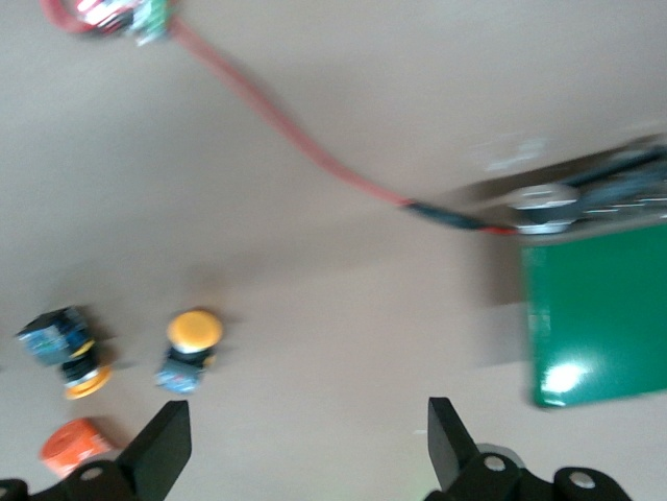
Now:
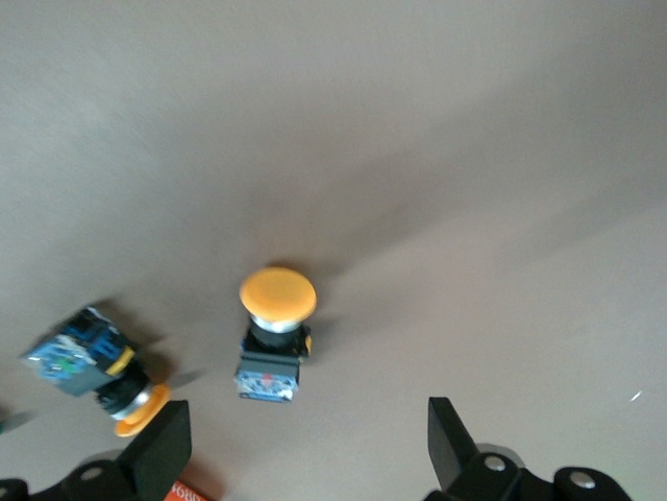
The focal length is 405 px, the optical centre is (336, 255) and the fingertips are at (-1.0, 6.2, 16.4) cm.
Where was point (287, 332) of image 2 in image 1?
[196, 353]
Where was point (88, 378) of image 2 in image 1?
[57, 356]
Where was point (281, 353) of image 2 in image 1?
[191, 364]
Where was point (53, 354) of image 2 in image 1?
[39, 337]
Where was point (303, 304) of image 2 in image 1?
[209, 339]
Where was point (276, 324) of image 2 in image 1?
[189, 348]
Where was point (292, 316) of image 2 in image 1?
[200, 346]
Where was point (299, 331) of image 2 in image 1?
[205, 353]
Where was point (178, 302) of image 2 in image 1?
[131, 317]
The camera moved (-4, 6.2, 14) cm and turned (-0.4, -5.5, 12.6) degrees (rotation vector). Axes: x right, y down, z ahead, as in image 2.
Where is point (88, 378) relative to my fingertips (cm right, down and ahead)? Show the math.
Match in image 1: (57, 356)
Lens distortion: small
Without the rotation = (57, 356) rotated by (0.4, 5.5, -12.6) degrees = (137, 399)
Shift in x = 137 − 88 = 49 px
Pixels from centre = 137 − 336 = -199 px
Depth = (focal length × move right − pixels from centre × move ahead) ÷ shift = (405 × (-4) − (-199) × 14) ÷ 49 = (-1620 − (-2786)) ÷ 49 = 1166 ÷ 49 = 23.8 cm
Right of the camera ≈ -14.7 cm
Down from the camera ≈ 7.4 cm
Offset = (right, down, depth) − fingertips = (-14.7, 7.4, 23.8) − (-1.0, 6.2, 16.4) = (-13.7, 1.2, 7.4) cm
Between the fingers? no
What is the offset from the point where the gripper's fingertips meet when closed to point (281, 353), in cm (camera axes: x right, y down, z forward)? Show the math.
Match in image 1: (191, 364)
Lens distortion: small, but the shift is too small to rely on once the turn is undone
Depth by eye ≈ 22.3 cm
Right of the camera = (x − centre x) × depth ÷ focal length = (281 − 336) × 22.3 ÷ 405 = -3.0 cm
Down from the camera = (y − centre y) × depth ÷ focal length = (353 − 255) × 22.3 ÷ 405 = 5.4 cm
Offset = (right, down, depth) − fingertips = (-3.0, 5.4, 22.3) − (-1.0, 6.2, 16.4) = (-2.0, -0.8, 5.9) cm
Between the fingers? no
